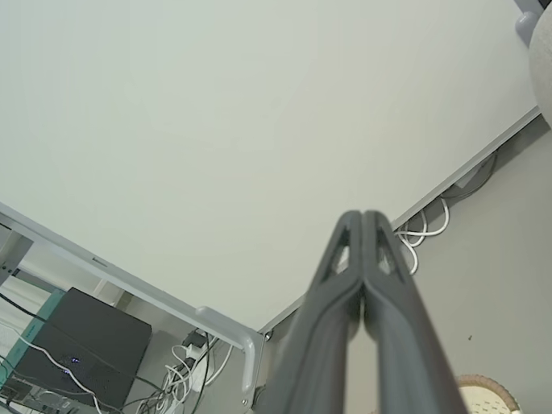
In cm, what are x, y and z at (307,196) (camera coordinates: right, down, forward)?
(6.5, -2.3, 82.4)

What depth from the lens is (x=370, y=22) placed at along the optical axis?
24.46 inches

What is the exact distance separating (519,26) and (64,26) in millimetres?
739

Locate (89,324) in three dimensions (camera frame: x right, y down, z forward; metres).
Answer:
(-0.851, 0.544, 2.046)

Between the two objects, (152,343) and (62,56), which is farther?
(152,343)

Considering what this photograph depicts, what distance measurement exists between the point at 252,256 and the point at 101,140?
0.376 metres

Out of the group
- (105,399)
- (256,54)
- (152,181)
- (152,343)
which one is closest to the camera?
(256,54)

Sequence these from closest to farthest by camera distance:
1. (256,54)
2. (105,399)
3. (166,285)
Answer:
(256,54), (166,285), (105,399)

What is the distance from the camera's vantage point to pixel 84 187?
0.868 m

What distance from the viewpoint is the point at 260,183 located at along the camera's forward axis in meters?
0.820

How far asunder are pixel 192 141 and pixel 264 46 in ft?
0.743

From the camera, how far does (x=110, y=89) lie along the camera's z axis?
744mm

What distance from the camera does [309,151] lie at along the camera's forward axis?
767mm

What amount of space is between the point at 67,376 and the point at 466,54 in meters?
1.850

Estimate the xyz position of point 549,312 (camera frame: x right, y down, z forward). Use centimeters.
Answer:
(39.4, 15.6, 50.5)

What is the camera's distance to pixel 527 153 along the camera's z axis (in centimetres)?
71.3

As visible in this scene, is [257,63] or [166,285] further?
[166,285]

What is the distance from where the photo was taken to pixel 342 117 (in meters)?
0.719

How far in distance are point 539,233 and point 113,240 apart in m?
0.859

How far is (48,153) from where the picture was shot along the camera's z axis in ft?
2.725

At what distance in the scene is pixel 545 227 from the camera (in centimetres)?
58.7

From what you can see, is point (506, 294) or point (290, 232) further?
point (290, 232)

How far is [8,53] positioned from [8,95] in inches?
2.99
